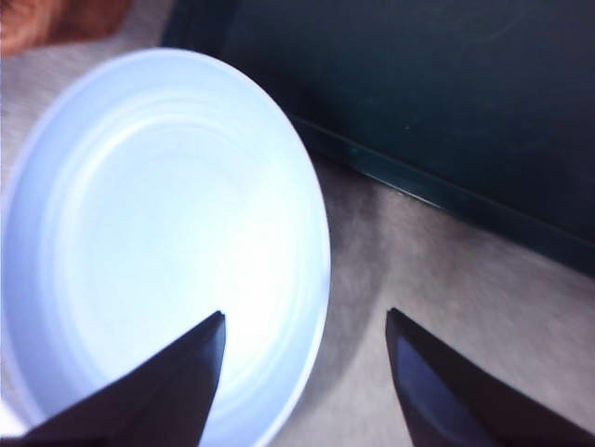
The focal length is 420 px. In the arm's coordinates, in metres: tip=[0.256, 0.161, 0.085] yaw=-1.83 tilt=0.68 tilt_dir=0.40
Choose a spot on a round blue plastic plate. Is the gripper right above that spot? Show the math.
Round blue plastic plate: at (140, 233)
Going straight down, the gripper lands at: (369, 312)
Gap right in the picture ~ -0.125 m
Gap up in the picture ~ 0.037 m
Picture right, in the arm's axes = (cos(yaw), sin(yaw)) = (cos(-1.83), sin(-1.83)) = (-0.256, -0.967)
Picture up, in the arm's axes = (-sin(yaw), cos(yaw)) = (0.967, -0.256)
Move = gap right * picture right + gap up * picture up = -0.125 * (-0.256, -0.967) + 0.037 * (0.967, -0.256) = (0.068, 0.111) m
Target = tip + move = (0.256, 0.161) + (0.068, 0.111) = (0.324, 0.272) m
Length of the move = sqrt(0.068**2 + 0.111**2) = 0.130 m
Lined up (within 0.02 m)? 0.130 >= 0.02, so no
